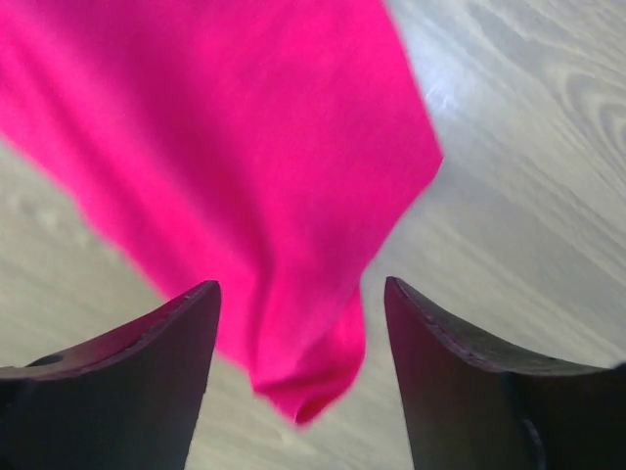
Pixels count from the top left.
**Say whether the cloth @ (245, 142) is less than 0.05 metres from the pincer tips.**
No.

